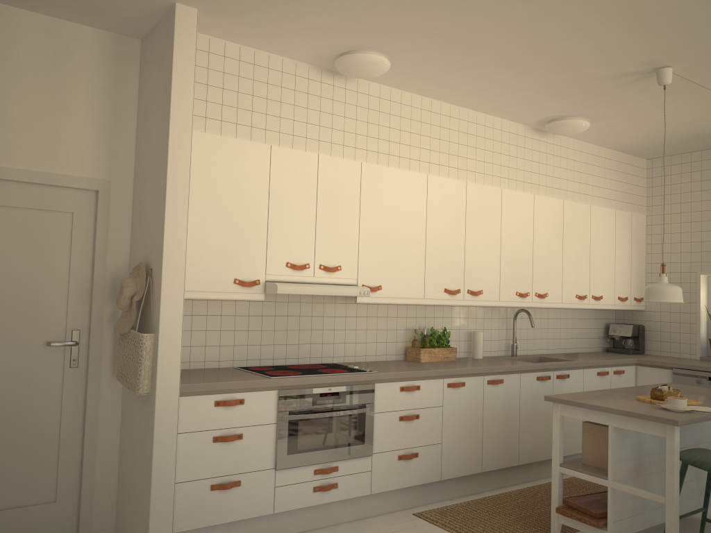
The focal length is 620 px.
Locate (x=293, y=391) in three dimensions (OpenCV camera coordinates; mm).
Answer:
(-360, 748, 3565)

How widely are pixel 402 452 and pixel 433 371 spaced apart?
0.57 meters

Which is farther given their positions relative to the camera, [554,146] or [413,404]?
[554,146]

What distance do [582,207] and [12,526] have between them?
4.91 meters

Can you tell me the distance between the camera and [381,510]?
13.1 feet

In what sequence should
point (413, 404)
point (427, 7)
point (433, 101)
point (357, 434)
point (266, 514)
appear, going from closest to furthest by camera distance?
point (427, 7), point (266, 514), point (357, 434), point (413, 404), point (433, 101)

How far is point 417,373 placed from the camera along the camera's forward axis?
409 centimetres

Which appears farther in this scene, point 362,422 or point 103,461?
point 362,422

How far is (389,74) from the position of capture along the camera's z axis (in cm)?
411

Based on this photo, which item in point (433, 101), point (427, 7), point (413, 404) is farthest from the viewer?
point (433, 101)

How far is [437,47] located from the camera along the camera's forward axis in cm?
364

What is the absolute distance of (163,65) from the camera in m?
3.29

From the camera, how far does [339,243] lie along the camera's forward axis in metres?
4.06

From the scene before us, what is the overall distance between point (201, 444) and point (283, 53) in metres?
2.35

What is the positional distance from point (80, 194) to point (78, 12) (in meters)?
0.98

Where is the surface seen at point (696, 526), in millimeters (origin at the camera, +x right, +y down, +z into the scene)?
(2212, 1715, 3991)

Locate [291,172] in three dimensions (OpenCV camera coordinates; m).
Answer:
(-0.40, -0.56, 3.86)

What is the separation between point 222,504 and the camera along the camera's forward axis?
331cm

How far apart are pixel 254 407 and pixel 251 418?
0.06 meters

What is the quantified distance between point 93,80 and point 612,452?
356 cm

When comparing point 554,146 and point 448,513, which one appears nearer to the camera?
point 448,513

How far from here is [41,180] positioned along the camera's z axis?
11.0 ft

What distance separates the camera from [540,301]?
17.2 feet
